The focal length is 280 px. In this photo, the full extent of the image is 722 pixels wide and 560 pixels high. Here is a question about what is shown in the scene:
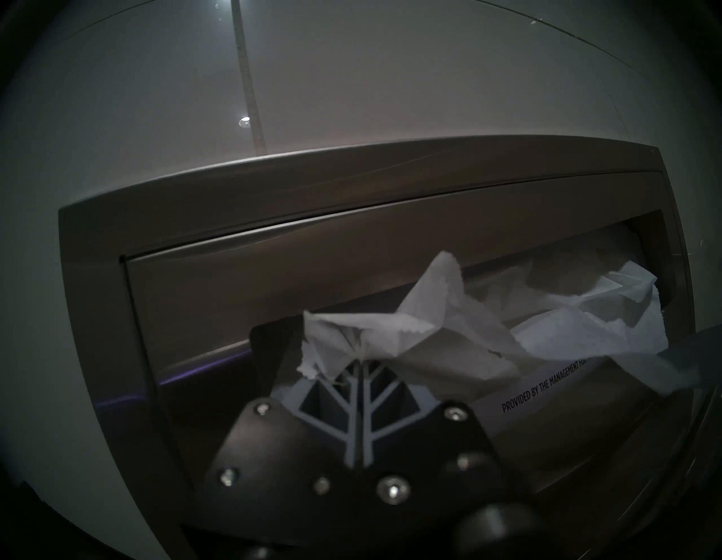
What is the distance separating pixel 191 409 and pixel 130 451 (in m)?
0.029

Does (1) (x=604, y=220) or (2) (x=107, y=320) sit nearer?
(2) (x=107, y=320)

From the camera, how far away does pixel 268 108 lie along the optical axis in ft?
0.344

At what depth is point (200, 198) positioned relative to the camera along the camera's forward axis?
90 mm

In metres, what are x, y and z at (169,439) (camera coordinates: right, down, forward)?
(-0.064, 0.053, 0.080)

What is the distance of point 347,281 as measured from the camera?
10.1 cm

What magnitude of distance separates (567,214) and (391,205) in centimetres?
10.4

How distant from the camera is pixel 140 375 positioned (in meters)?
0.079

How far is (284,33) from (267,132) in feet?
0.187

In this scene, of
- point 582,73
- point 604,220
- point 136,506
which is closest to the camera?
point 136,506

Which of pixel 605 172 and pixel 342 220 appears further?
pixel 605 172

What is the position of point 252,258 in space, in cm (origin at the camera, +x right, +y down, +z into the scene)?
(-3.7, -0.8, 9.2)

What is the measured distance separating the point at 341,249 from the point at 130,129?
3.85 inches

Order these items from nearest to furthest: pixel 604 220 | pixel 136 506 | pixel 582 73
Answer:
pixel 136 506 < pixel 604 220 < pixel 582 73

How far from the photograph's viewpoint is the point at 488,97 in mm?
138

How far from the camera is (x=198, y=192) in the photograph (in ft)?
0.294

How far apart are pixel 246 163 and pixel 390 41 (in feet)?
0.337

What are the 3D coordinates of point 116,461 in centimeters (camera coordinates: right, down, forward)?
(-8.5, 6.3, 7.3)

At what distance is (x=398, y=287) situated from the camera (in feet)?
0.388

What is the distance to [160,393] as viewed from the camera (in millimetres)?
80

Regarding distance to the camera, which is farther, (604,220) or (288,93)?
(604,220)

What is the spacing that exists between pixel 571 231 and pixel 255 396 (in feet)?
0.559

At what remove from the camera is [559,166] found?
138mm
